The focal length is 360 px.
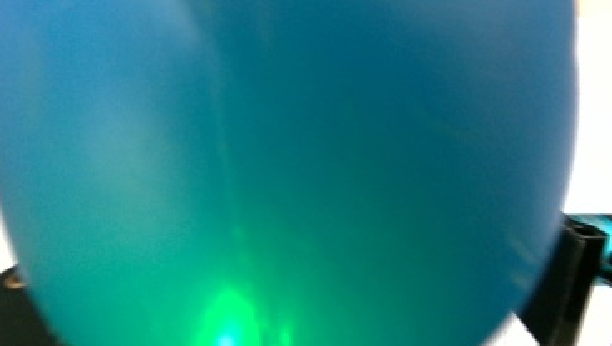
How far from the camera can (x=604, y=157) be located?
0.20 meters

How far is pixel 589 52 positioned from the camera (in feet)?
0.82

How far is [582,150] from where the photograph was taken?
0.20 m

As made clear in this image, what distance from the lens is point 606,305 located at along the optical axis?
0.15 m

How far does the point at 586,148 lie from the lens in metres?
0.20

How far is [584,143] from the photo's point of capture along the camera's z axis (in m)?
0.21

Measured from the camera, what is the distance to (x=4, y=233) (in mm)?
211

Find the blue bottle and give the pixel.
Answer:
(268, 163)
